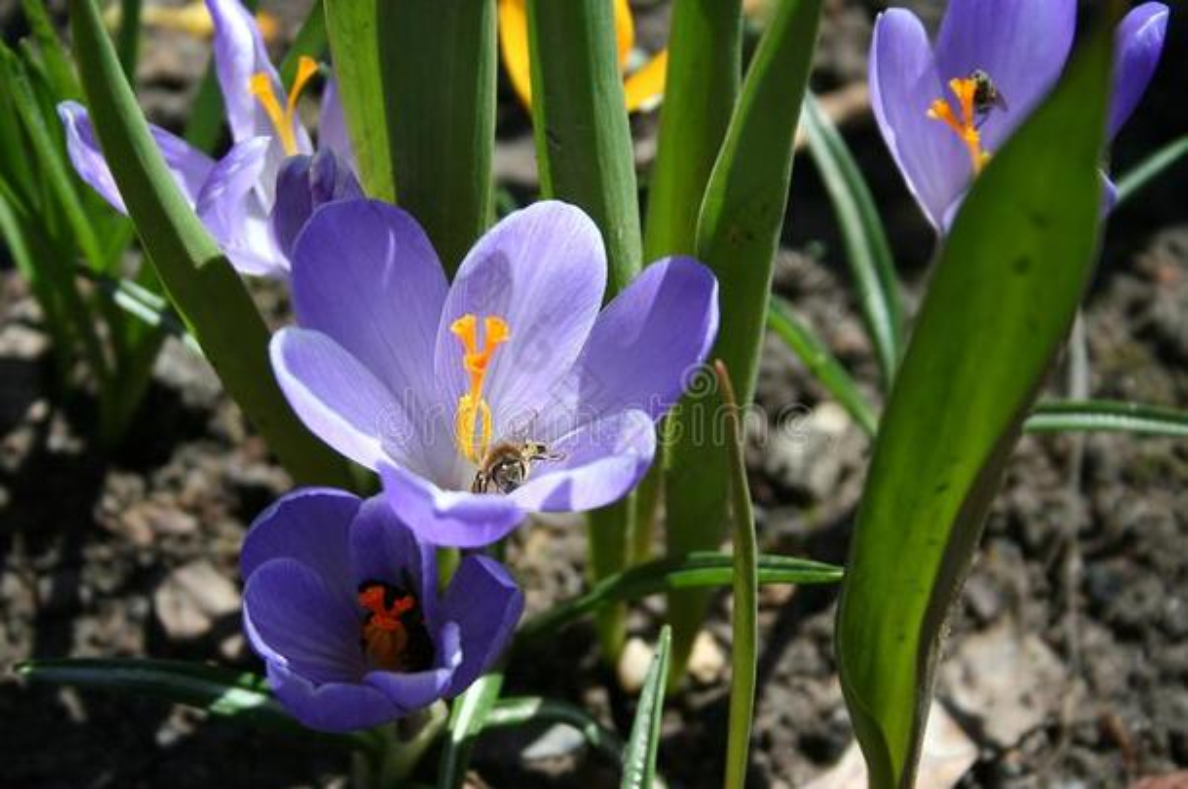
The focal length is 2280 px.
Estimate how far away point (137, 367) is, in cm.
43.0
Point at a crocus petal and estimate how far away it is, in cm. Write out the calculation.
Position in the image: (530, 304)
Edges: (495, 433), (565, 203)
Span in pixels = √((565 − 495)² + (433 − 203)²) = 240 px
Physical span ≈ 3.4 cm
Distance = focal length × physical span / span in pixels = 2280 × 3.4 / 240 = 32.3 cm
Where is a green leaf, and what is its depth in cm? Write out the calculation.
Position in the image: (180, 690)
Edges: (24, 663), (363, 737)
Span in pixels = √((363 − 24)² + (737 − 663)²) = 347 px
Physical span ≈ 5.3 cm
Distance = focal length × physical span / span in pixels = 2280 × 5.3 / 347 = 34.8 cm
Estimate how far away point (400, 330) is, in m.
0.324
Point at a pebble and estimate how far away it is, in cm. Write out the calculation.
Position in the image: (193, 601)
Edges: (158, 620), (228, 581)
Span in pixels = √((228 − 158)² + (620 − 581)²) = 80 px
Physical span ≈ 1.5 cm
Distance = focal length × physical span / span in pixels = 2280 × 1.5 / 80 = 42.8 cm
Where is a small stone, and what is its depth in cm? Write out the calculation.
Position in the image: (1005, 682)
Edges: (955, 655), (1058, 710)
Span in pixels = √((1058 − 955)² + (710 − 655)²) = 117 px
Physical span ≈ 2.2 cm
Distance = focal length × physical span / span in pixels = 2280 × 2.2 / 117 = 42.9 cm
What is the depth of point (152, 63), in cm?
53.8
